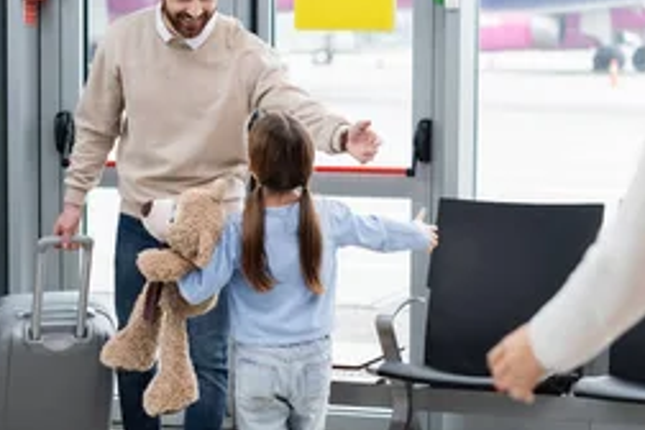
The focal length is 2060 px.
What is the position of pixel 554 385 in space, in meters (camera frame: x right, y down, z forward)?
(0.63, 0.46, 5.57)

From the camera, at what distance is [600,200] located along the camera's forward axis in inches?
248

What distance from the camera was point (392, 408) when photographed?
5.85m

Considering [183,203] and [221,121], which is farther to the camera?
[221,121]

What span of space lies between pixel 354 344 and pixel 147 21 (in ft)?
5.18

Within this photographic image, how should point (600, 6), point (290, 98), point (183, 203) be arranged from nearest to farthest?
point (183, 203) → point (290, 98) → point (600, 6)

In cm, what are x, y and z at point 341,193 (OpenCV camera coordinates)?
(6, -7, 639)

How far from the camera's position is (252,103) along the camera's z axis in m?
5.32

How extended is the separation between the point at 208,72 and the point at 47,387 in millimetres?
1056

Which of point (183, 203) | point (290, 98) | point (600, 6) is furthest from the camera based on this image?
point (600, 6)

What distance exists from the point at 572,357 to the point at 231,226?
2444 mm

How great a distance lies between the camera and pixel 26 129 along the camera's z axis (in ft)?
21.9

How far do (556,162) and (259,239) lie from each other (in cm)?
216

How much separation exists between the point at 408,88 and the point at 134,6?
0.97 metres

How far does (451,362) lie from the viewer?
5.87 meters

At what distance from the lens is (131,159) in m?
5.45

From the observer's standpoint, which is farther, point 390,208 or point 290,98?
point 390,208

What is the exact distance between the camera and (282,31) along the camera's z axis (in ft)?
21.1

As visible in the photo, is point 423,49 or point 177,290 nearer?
point 177,290

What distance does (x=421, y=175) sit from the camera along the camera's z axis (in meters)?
6.29

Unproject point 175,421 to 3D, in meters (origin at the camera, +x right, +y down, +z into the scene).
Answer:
(-0.47, 0.66, 6.66)

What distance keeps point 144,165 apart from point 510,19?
4.79 feet

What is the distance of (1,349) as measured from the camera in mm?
5754
